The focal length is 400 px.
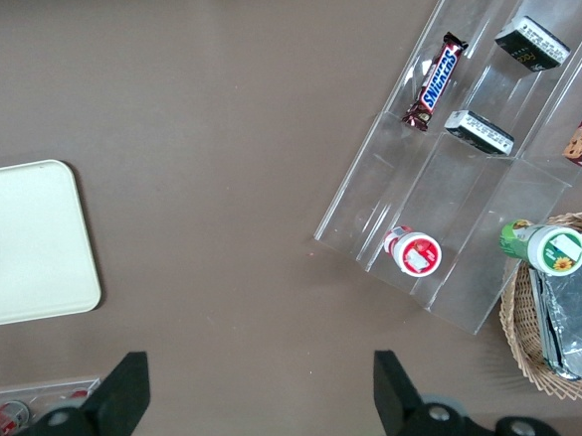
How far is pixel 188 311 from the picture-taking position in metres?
0.635

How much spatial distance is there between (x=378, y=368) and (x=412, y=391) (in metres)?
0.018

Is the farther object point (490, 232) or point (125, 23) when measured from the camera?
point (125, 23)

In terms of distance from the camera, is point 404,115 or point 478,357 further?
point 478,357

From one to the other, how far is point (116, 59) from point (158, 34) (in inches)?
2.82

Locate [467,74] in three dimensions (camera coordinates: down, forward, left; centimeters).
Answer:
(-20.4, 56.7, -25.1)

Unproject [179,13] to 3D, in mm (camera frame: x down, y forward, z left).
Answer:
(-296, 572, 161)

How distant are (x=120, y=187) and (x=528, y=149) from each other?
577 millimetres

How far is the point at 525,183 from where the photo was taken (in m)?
0.493

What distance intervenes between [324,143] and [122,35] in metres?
0.333

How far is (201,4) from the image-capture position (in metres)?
0.570

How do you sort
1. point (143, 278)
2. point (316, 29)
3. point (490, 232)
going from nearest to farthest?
point (490, 232), point (316, 29), point (143, 278)

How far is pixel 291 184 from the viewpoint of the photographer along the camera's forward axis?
605mm

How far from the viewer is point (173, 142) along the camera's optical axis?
0.596 metres

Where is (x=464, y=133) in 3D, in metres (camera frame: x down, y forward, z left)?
(-0.102, 0.477, -0.208)

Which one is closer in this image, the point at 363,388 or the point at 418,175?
the point at 418,175

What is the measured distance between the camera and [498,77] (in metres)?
0.568

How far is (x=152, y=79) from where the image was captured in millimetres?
584

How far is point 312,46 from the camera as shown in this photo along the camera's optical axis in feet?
1.891

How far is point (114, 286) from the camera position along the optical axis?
0.630m

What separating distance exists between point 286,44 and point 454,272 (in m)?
0.400

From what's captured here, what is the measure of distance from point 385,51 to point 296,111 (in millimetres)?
153

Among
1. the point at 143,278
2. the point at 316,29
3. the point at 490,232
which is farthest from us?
the point at 143,278
